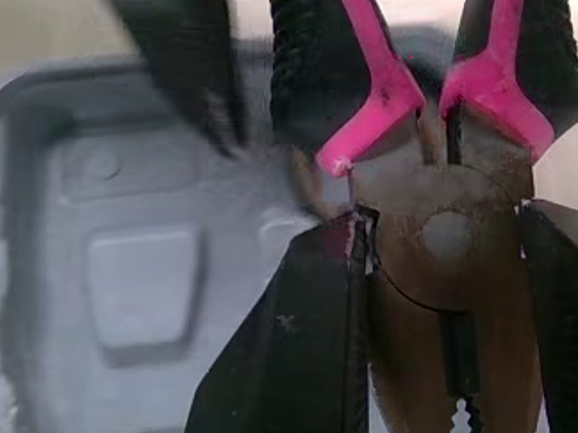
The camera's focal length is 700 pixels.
lens-to-tool case @ (79, 282) distance - 17 cm
lens-to-pliers @ (443, 282) distance - 9 cm
lens-to-pixel (234, 47) distance - 8 cm
lens-to-pixel (411, 298) distance - 9 cm
lens-to-pixel (359, 234) distance - 9 cm
lens-to-pixel (462, 179) distance - 9 cm
